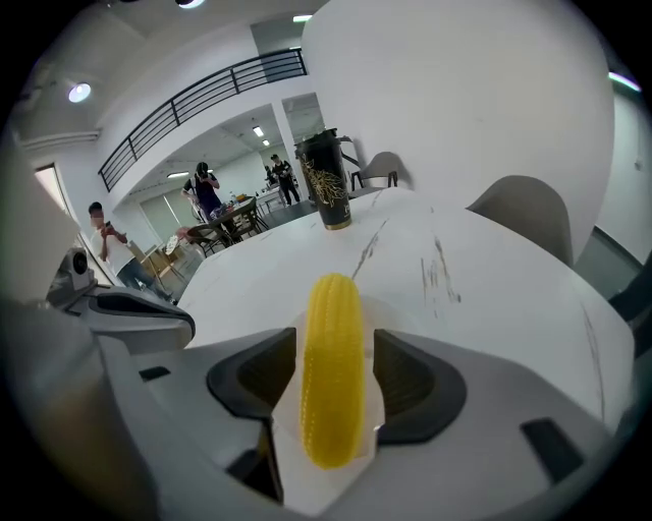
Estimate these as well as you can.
Query: what is distance of point (310, 179) to the camera
a) 0.27 metres b) 0.13 metres c) 0.19 metres d) 0.09 metres
Result: a
Query: what is distance of point (320, 287) to the camera
a) 0.20 metres b) 0.13 metres c) 0.09 metres d) 0.06 metres
Result: b
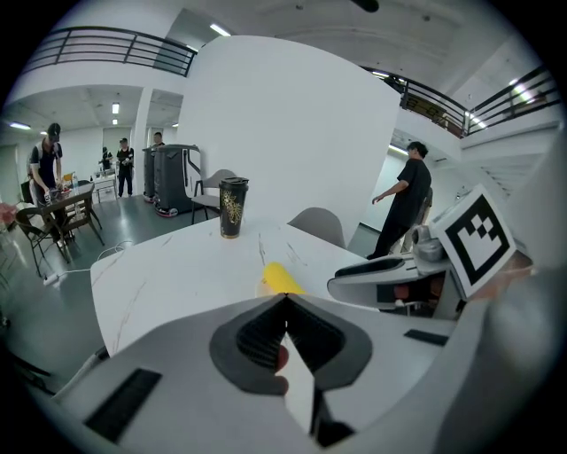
Query: what is distance of point (180, 264) to the camera
a) 0.28 metres b) 0.44 metres
Result: a
Query: what is distance of point (263, 238) to the camera
a) 0.49 metres b) 0.25 metres
Result: a
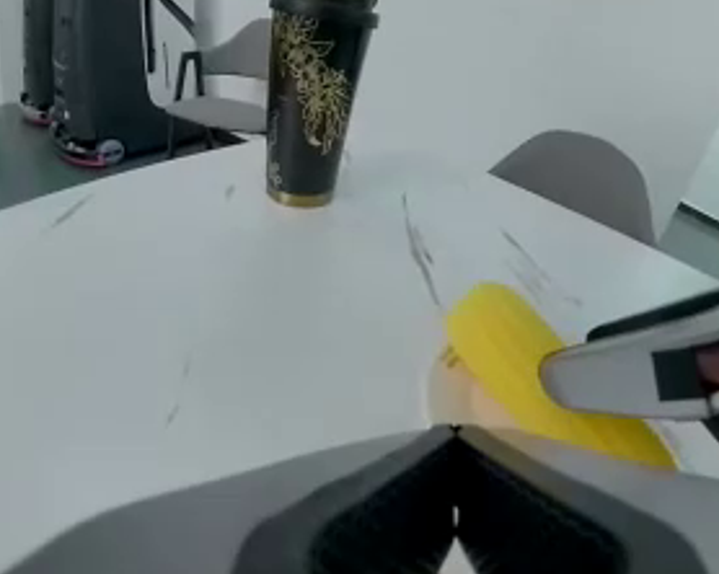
Query: what is distance of point (128, 381) to the camera
a) 0.09 metres b) 0.20 metres
Result: b
Query: what is distance of point (547, 42) to the camera
a) 4.35 metres b) 2.07 metres c) 9.13 metres d) 0.99 metres
Result: d
